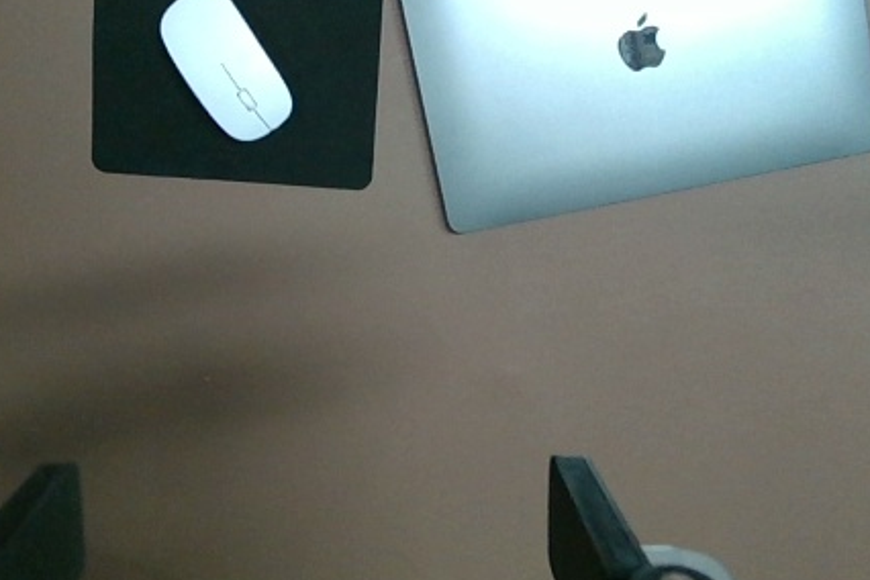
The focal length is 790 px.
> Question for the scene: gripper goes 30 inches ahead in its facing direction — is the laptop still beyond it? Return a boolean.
false
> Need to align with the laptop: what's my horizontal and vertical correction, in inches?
right: 7.7 inches; up: 4.9 inches
